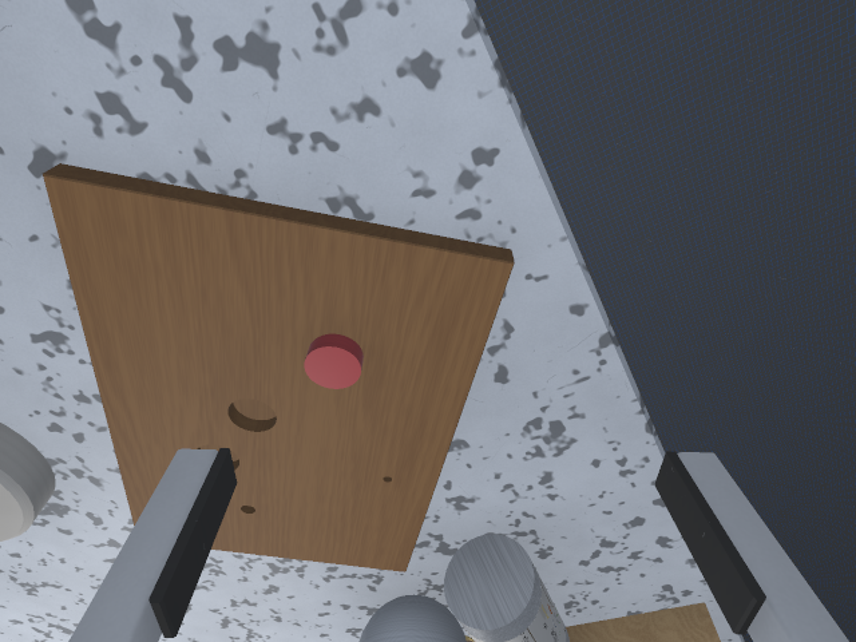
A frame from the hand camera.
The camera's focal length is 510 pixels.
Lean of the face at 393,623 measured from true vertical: 12 deg
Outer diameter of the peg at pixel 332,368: 2.1 cm
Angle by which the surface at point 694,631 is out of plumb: 0 deg
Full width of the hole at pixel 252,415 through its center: 2.0 cm
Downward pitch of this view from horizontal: 53 deg
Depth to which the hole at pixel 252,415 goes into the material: 0.7 cm
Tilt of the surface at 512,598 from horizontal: 90 deg
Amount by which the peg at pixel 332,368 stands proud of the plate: 0.7 cm
